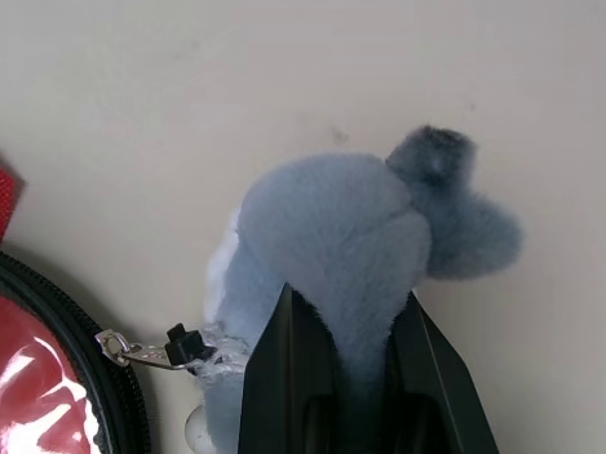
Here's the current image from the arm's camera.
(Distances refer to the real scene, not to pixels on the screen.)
Query: How far is point (x=43, y=404) to point (x=343, y=143)? Roughly is fine.
Result: ~12 cm
Query: Checking: how far is point (x=343, y=143) from my camera right now? Roughly is fine.
Result: ~17 cm
Query: Point (x=22, y=319) is how far from point (x=561, y=449)? Roughly is fine.
Result: ~18 cm
Query: How far away from the viewer does point (x=489, y=326) sit? Roughly is fine.
Result: ~17 cm
Query: Depth reading at point (x=22, y=319)? Roughly is fine.
Result: ~16 cm
Query: Estimate the camera's range to point (x=43, y=404). Roughly is fine.
Result: ~16 cm
Query: Distance between point (x=489, y=326) and point (x=66, y=418) please
Roughly is fine.
Result: ~14 cm
